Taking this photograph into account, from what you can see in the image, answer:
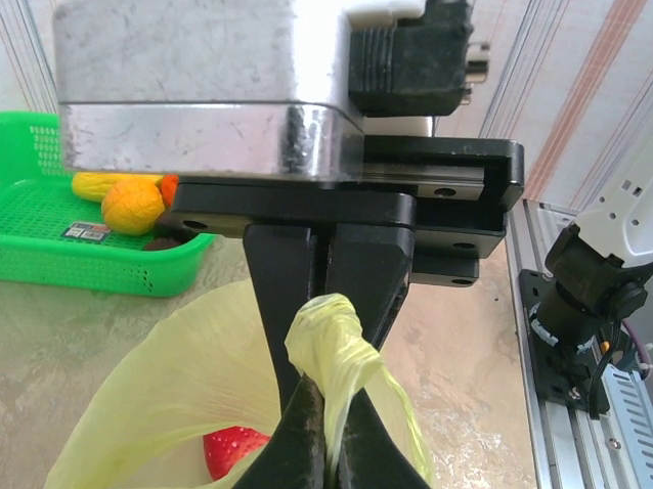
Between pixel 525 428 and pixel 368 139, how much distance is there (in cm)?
39.5

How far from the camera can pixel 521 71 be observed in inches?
23.85

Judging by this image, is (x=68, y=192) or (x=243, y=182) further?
(x=68, y=192)

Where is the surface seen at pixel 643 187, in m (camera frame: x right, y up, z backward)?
(0.271, 0.049, -0.340)

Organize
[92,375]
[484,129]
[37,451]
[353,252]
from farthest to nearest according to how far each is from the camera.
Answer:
1. [484,129]
2. [92,375]
3. [37,451]
4. [353,252]

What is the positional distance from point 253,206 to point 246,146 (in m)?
0.06

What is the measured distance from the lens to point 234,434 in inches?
11.88

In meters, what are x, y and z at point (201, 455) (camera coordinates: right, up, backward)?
(-0.104, -0.175, -0.328)

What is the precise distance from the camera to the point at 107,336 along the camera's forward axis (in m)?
0.41

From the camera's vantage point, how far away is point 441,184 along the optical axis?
4.33 inches

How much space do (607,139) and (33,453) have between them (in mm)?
827

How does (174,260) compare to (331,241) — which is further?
(174,260)

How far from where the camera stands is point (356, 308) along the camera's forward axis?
10.4 cm

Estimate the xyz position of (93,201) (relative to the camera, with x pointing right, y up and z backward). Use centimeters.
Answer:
(-32.6, 6.1, -55.0)

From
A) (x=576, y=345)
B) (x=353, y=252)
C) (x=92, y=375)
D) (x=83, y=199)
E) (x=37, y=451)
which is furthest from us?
(x=83, y=199)

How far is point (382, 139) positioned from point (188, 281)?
0.39 m

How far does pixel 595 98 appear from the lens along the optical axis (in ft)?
1.98

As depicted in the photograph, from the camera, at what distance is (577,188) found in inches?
27.25

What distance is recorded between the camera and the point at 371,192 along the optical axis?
4.15 inches

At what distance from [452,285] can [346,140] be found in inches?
4.42

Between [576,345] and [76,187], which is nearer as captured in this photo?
[576,345]

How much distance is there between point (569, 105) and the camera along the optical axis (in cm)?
61.8

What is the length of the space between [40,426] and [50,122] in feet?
1.36
